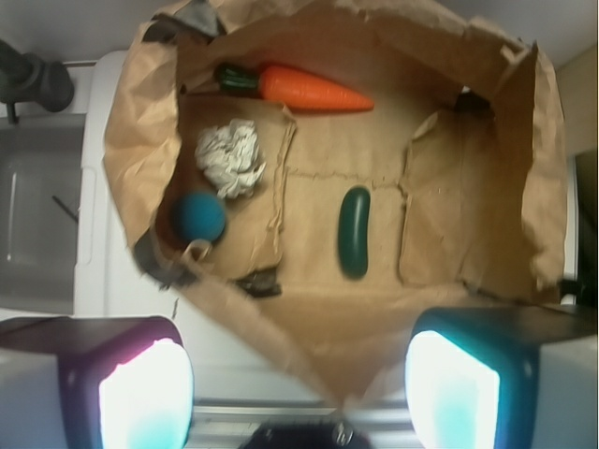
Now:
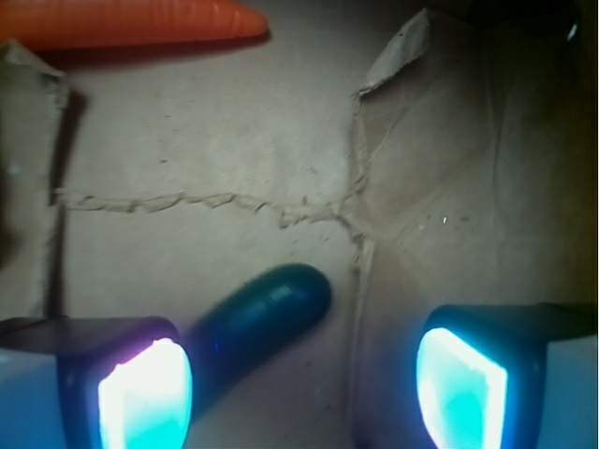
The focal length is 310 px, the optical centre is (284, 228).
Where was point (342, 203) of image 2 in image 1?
[399, 180]
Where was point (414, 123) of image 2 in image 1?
[429, 151]
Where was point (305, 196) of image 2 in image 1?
[384, 176]
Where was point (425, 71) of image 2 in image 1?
[435, 131]
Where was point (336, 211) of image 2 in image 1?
[397, 183]
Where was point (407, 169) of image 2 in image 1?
[426, 168]
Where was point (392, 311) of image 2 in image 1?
[417, 224]
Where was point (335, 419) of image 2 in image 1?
[392, 268]
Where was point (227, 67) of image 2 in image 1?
[355, 121]
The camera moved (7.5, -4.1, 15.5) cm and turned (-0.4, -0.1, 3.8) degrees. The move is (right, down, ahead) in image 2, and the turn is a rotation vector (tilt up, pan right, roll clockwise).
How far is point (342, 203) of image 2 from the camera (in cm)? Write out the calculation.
Match in image 1: (399, 180)
Lens distortion: small
Corrected for the turn = (399, 180) rotated by (0.4, 0.1, -3.8) degrees = (396, 170)
Disparity in x = 396 - 342 = 54 px
Pixels from centre = 396 - 284 = 112 px
Depth = (focal length * move right - pixels from centre * move ahead) / disparity = (310 * 7.5 - 112 * 15.5) / 54 = (2325 - 1736) / 54 = 589 / 54 = 10.9 cm
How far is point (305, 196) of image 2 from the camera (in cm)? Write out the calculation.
Match in image 1: (384, 176)
Lens distortion: small
Corrected for the turn = (384, 176) rotated by (0.4, 0.1, -3.8) degrees = (381, 167)
Disparity in x = 381 - 305 = 76 px
Pixels from centre = 381 - 284 = 97 px
Depth = (focal length * move right - pixels from centre * move ahead) / disparity = (310 * 7.5 - 97 * 15.5) / 76 = (2325 - 1503.5) / 76 = 821.5 / 76 = 10.8 cm
